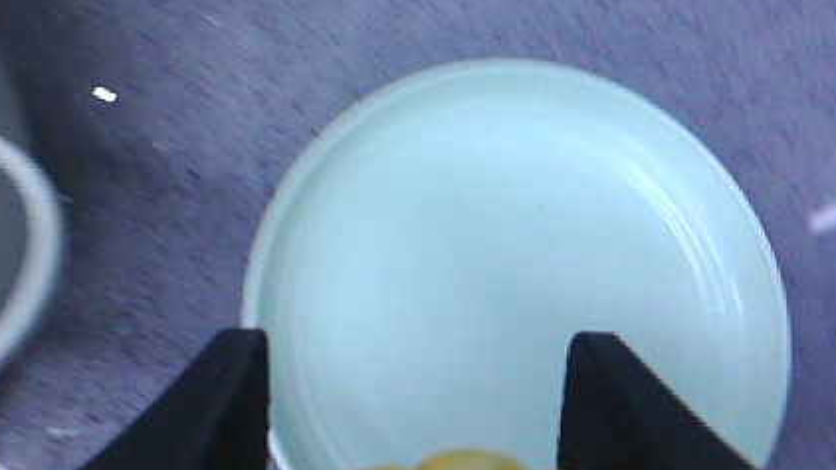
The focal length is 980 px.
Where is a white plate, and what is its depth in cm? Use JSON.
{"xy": [490, 209], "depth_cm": 39.0}
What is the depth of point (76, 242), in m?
0.374
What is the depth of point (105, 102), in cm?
39.2
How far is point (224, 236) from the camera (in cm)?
38.2
